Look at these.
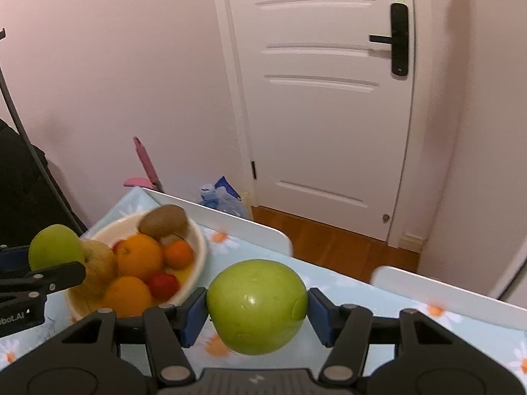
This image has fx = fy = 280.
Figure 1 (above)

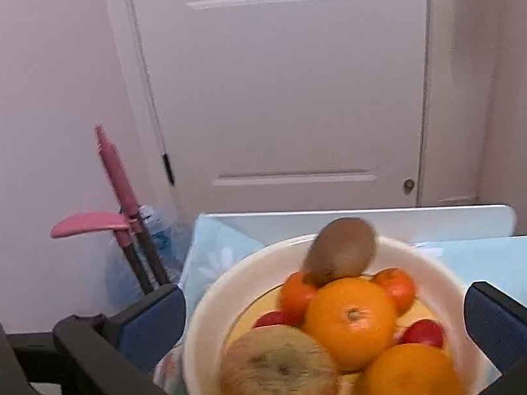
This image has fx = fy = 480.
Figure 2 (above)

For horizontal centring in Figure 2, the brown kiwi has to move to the left.
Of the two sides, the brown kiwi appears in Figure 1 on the left.
